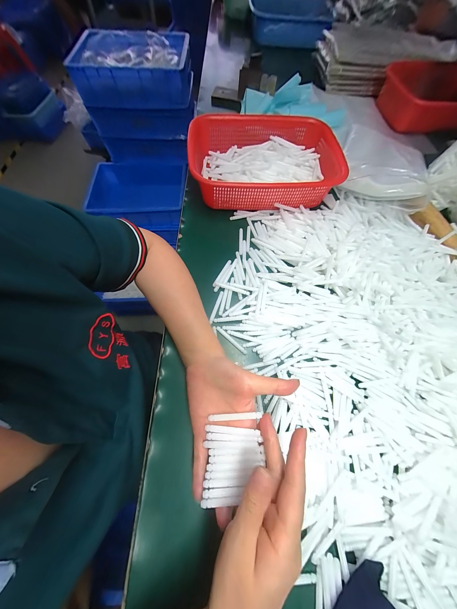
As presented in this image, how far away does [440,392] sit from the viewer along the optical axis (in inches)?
10.74

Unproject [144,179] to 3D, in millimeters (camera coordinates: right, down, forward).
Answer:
(-413, -618, 999)

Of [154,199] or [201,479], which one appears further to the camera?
[154,199]

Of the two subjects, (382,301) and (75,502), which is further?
(382,301)

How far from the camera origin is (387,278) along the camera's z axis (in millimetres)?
326

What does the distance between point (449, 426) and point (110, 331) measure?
0.43 metres

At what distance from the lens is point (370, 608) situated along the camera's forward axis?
19.4 cm

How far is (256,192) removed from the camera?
361mm

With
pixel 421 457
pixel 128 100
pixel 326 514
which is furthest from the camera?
pixel 128 100

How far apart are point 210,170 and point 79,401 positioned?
1.525ft

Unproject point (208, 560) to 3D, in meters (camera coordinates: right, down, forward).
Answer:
(-0.022, 0.274, 0.216)

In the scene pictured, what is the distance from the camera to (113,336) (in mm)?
233

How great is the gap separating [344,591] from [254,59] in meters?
0.92

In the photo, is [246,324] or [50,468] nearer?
[50,468]

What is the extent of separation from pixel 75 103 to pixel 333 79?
145.3 cm

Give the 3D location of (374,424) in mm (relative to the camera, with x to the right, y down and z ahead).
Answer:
(188, 155, 261)

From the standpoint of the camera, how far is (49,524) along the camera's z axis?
16.6cm

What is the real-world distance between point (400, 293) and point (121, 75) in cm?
111.5

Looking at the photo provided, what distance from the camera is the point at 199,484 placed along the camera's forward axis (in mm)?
206

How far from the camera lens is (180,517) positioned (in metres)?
0.23

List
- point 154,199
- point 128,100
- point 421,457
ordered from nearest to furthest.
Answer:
point 421,457, point 128,100, point 154,199

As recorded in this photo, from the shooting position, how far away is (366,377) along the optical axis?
0.935ft

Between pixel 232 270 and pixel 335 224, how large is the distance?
220 mm
